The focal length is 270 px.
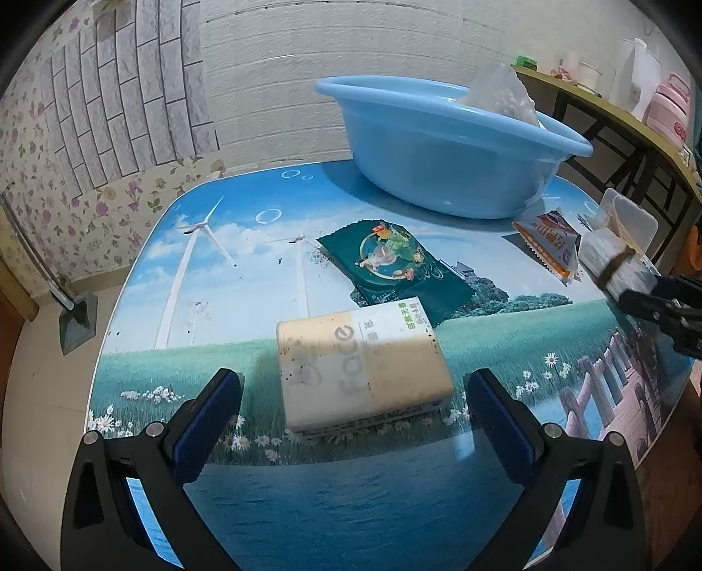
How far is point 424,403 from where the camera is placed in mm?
90

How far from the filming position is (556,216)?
16.5 centimetres

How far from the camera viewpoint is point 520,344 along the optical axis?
0.410 feet

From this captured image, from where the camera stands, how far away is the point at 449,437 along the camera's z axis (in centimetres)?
9.6

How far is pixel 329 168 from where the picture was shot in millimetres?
259

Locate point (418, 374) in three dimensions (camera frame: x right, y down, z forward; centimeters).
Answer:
(2.4, 2.9, 9.3)

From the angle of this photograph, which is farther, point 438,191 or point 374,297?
point 438,191

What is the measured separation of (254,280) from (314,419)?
0.099 metres

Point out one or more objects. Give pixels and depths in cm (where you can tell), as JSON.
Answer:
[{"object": "dark green snack packet", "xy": [391, 264], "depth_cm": 15.0}, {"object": "orange snack packet", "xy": [549, 242], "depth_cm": 15.3}, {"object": "shelf", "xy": [614, 114]}, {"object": "beige tissue pack", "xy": [360, 360], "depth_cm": 9.7}, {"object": "blue basin", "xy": [443, 145], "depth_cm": 13.8}]

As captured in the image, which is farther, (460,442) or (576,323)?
(576,323)

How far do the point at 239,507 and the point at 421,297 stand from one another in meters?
0.134

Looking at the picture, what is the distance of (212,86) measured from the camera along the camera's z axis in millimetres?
472

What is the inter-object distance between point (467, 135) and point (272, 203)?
16.3cm

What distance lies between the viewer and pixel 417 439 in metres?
0.097

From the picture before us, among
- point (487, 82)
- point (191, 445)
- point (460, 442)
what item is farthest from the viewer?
point (487, 82)

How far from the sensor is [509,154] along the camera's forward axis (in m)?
0.127

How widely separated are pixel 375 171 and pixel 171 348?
0.189m

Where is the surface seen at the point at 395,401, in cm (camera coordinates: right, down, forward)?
(1.5, 3.8, 8.8)
